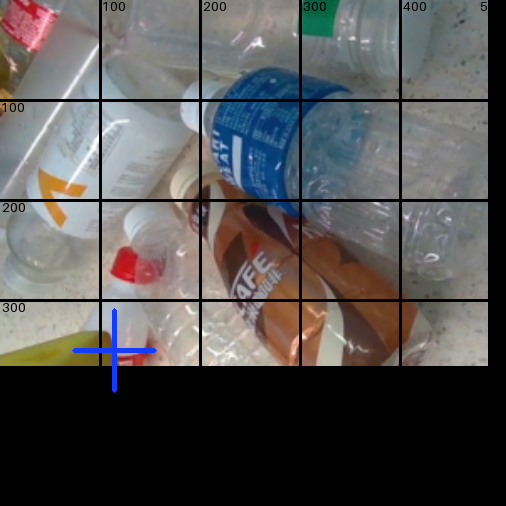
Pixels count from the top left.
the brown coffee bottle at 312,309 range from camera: 18 cm
